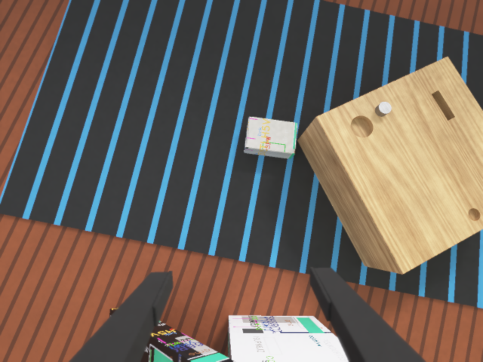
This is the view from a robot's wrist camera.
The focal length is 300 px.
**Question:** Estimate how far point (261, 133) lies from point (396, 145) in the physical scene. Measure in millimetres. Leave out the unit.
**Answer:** 134

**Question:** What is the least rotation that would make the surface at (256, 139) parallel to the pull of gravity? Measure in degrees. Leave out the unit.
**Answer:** 90

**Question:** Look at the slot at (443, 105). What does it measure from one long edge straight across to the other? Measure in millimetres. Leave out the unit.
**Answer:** 9

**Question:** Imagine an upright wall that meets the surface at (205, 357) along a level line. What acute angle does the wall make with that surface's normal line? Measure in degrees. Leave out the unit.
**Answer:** 90

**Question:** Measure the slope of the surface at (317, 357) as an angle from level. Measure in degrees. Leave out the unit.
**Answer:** 90

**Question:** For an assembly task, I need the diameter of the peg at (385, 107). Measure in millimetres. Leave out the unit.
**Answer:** 12

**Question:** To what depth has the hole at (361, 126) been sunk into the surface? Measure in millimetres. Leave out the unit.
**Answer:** 7

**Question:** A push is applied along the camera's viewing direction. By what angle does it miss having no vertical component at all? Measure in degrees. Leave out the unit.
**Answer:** 79

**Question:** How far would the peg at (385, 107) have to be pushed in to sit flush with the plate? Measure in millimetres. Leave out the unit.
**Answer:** 8

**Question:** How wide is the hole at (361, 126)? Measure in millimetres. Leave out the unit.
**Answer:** 22

